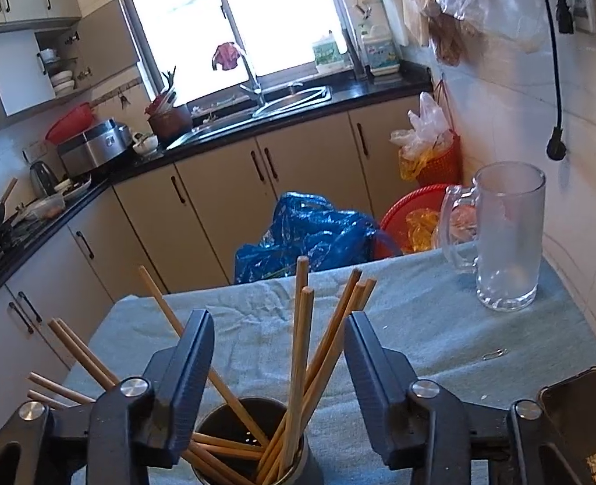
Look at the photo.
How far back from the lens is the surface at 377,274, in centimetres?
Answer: 48.9
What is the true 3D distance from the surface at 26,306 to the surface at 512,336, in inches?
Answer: 49.9
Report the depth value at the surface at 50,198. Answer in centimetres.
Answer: 123.5
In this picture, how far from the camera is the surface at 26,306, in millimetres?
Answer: 914
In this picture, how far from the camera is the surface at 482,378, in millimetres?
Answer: 302
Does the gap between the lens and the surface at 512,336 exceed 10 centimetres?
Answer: yes
